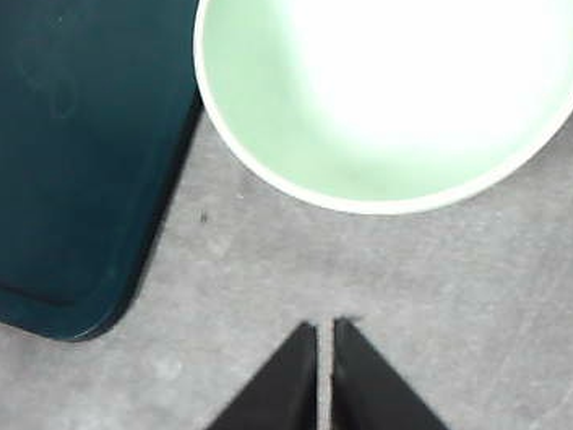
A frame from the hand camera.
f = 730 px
The spot at (273, 64) is how far from the camera, in mm? Roughly is fine. 294 millimetres
Next: the spot at (338, 177) or the spot at (193, 5), which is closer to the camera? the spot at (338, 177)
Farther one, the spot at (367, 129) or the spot at (340, 192)? the spot at (367, 129)
In this picture, how far from the camera is the spot at (302, 77), in mm? Roughly is fine. 305 millimetres
